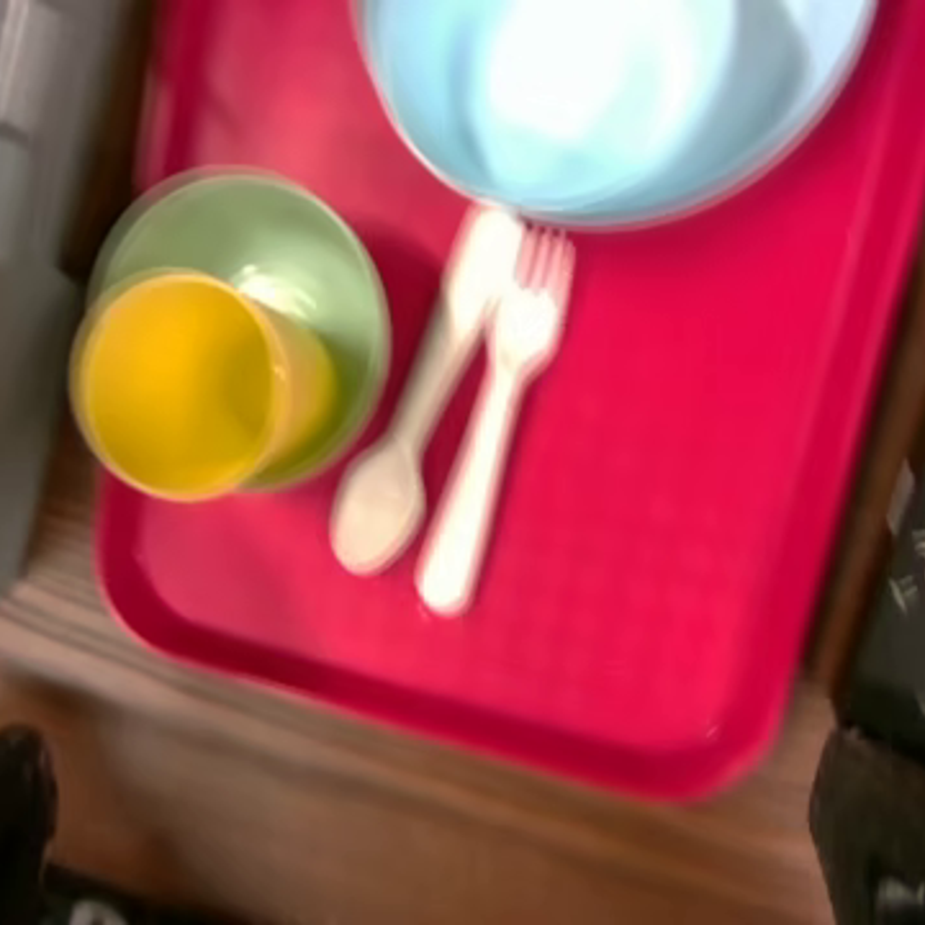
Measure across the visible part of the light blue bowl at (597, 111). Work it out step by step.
Real size ≈ 15.4 cm
Edges: (391, 113), (818, 113)
Size in the image = 818 - 391 = 427 px
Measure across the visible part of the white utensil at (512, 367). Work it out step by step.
Real size ≈ 15.9 cm
Edges: (432, 608), (557, 235)
Size in the image = sqrt((557 - 432)^2 + (608 - 235)^2) = 393 px
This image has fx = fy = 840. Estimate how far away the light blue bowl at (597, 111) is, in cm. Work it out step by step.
Depth = focal length * real size / size in the image = 840 * 15.4 / 427 = 30.3 cm
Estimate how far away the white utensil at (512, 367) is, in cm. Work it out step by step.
Depth = focal length * real size / size in the image = 840 * 15.9 / 393 = 34.0 cm
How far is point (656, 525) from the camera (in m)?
0.334
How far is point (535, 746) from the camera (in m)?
0.348
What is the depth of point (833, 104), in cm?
30.5
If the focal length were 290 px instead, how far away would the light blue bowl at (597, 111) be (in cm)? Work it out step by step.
Depth = focal length * real size / size in the image = 290 * 15.4 / 427 = 10.5 cm
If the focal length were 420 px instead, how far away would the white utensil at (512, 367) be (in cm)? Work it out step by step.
Depth = focal length * real size / size in the image = 420 * 15.9 / 393 = 17.0 cm
